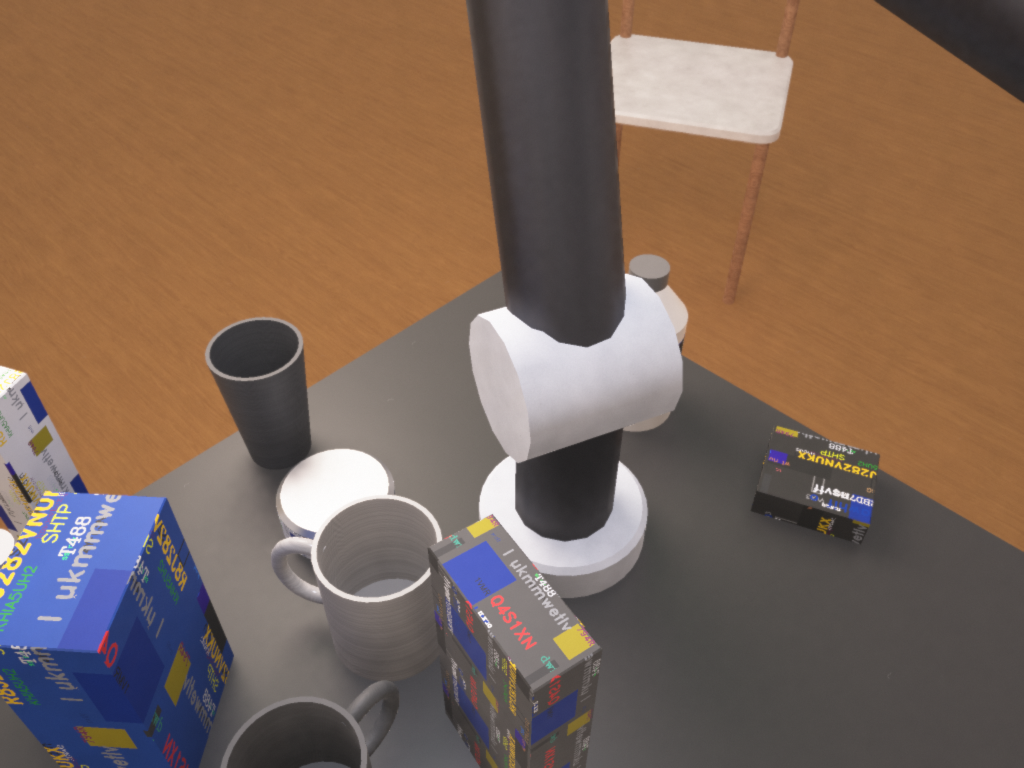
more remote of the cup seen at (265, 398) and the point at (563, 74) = The cup seen at (265, 398)
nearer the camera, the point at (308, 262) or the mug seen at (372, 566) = The mug seen at (372, 566)
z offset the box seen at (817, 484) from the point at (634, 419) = 13 centimetres
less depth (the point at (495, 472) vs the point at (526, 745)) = The point at (526, 745)
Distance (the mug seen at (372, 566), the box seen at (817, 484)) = 33 centimetres
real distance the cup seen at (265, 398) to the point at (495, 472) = 17 centimetres
